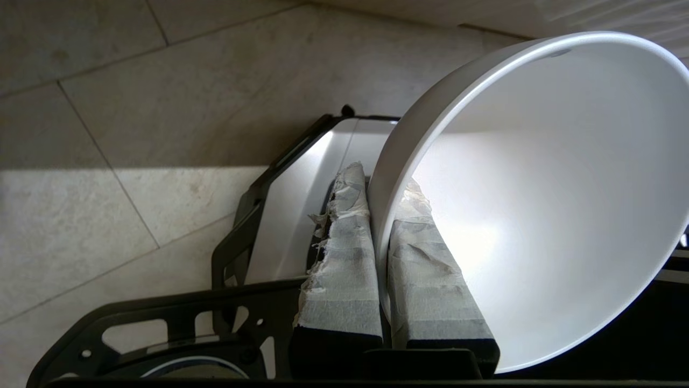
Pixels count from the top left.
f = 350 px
I'd like the distance from the camera to pixel [77, 230]. Tell me briefly.
24.5 inches, roughly.
Is the pale tiled floor seen at [108, 135] more distant from the camera than 46 inches? Return a boolean.
false
depth of pixel [51, 184]
Tell me briefly.
The camera is 23.3 inches from pixel [51, 184].
Next, the distance between the pale tiled floor seen at [108, 135] and pixel [616, 20]. Tell me briefly.
Roughly 39.0 inches.
